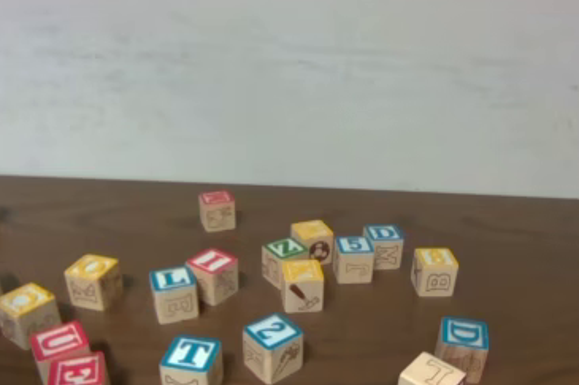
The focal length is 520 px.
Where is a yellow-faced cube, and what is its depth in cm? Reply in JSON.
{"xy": [26, 308], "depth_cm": 34.5}
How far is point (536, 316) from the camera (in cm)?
42.1
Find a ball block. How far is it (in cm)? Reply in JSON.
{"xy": [191, 363], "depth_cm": 30.6}
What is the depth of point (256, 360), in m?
0.34
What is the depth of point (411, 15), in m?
0.53
